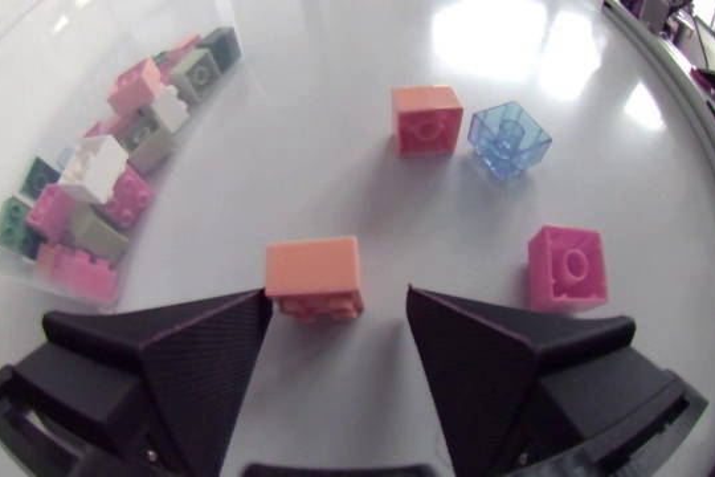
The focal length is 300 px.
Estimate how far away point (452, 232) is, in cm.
12.9
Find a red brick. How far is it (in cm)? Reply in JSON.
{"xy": [427, 123], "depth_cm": 13.3}
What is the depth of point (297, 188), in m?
0.152
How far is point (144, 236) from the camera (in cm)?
15.3
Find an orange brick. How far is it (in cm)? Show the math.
Position in the image: (313, 276)
Edge pixels: (266, 284), (359, 277)
Apparent size = √((359 - 266)² + (284 - 277)²) = 93 px
Actual size ≈ 3.0 cm
Depth = focal length · actual size / apparent size = 300 · 3.0 / 93 = 9.7 cm
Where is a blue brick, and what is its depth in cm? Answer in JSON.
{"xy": [509, 137], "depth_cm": 12.4}
